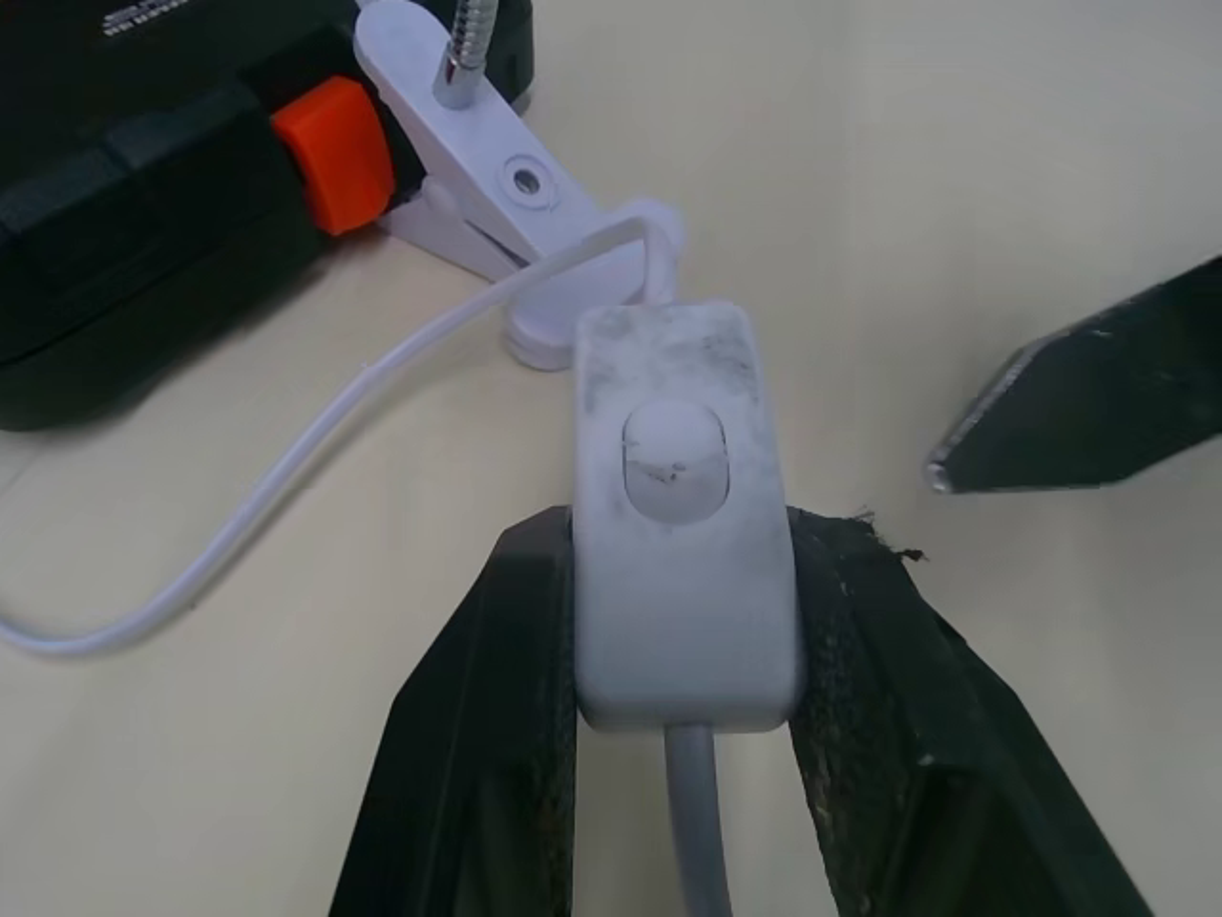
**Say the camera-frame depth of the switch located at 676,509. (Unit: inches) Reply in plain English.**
From where the picture was taken, the switch located at 676,509 is about 3.1 inches away.

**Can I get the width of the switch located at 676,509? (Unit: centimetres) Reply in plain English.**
From the image, the width of the switch located at 676,509 is estimated at 1.1 centimetres.

